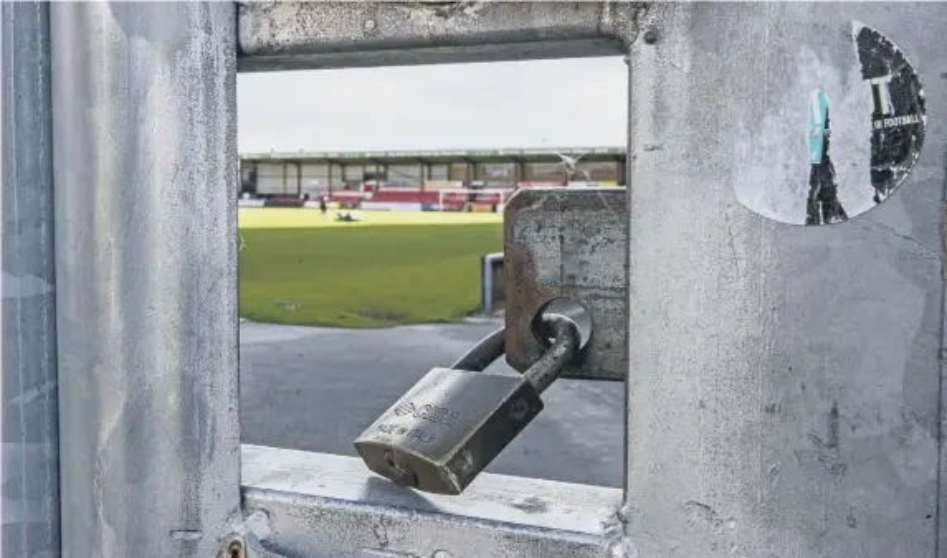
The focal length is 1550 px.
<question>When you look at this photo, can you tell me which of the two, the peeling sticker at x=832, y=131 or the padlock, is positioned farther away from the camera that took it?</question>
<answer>the padlock</answer>
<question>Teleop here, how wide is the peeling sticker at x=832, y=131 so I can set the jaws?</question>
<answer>6.6 cm</answer>
